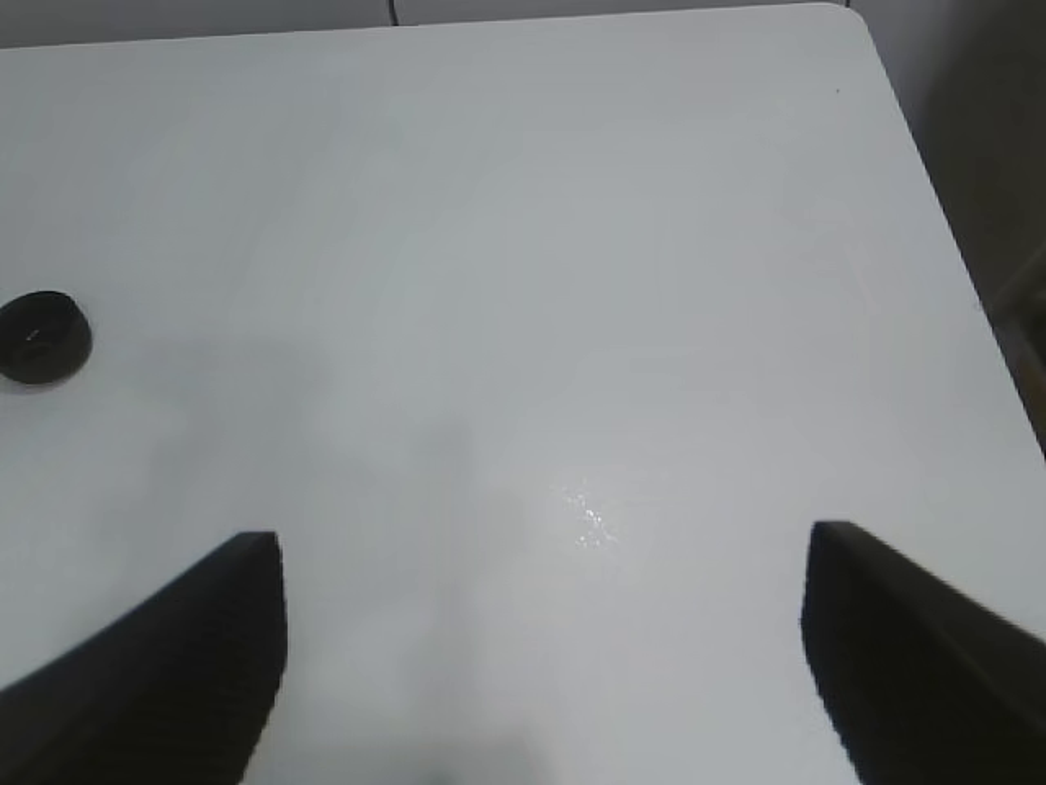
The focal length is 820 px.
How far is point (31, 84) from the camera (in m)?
0.563
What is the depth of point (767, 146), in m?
0.522
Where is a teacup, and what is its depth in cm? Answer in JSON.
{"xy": [41, 337], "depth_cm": 42.3}
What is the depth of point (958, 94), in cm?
74.2
